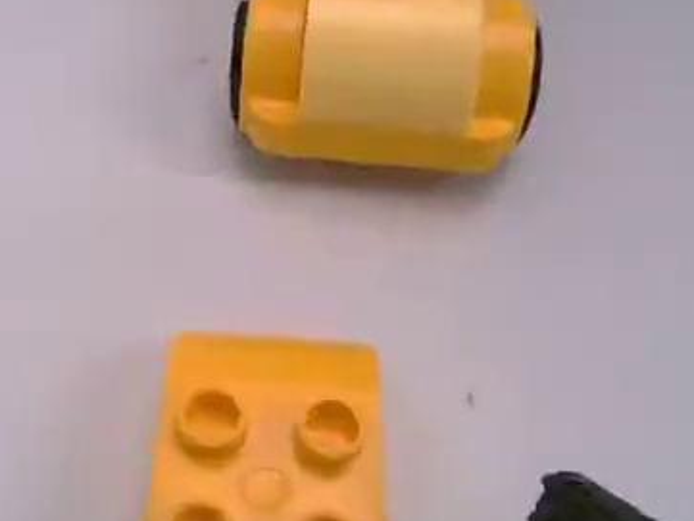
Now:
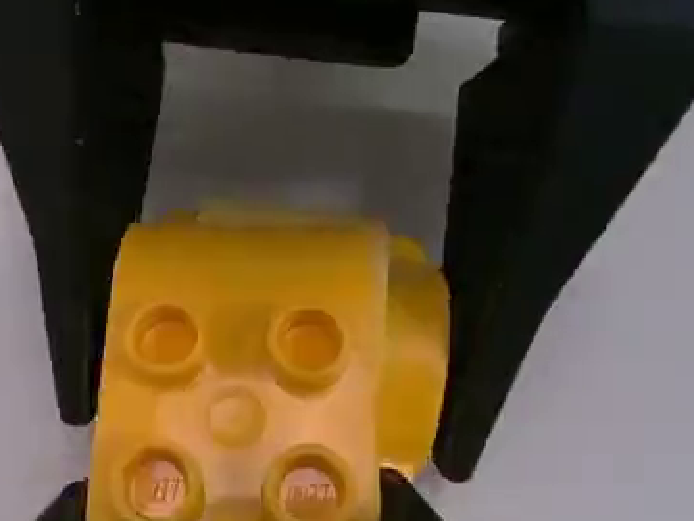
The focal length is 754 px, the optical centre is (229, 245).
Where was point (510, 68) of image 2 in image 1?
moved
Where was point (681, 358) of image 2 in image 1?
[692, 36]
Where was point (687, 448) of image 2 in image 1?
out of view
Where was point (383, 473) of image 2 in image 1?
on the gripper
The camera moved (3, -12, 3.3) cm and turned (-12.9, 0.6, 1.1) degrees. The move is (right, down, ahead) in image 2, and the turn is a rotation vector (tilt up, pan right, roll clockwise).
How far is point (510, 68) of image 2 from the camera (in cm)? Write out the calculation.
Match in image 1: it moved, so can't triangulate
Depth ≈ 10.2 cm
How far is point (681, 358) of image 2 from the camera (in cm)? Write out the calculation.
Match in image 1: (692, 36)
Lens distortion: small
With the camera's turn undone = (692, 36) rotated by (12.9, -0.6, -1.1) degrees = (719, -170)
Disparity in y = -170 - 358 = -528 px
Pixels from centre = -170 - 245 = -415 px
Depth = (focal length * move down - pixels from centre * move ahead) / disparity = (754 * (-12) - (-415) * 3.3) / (-528) = (-9048 - (-1369.5)) / (-528) = -7678.5 / (-528) = 14.5 cm
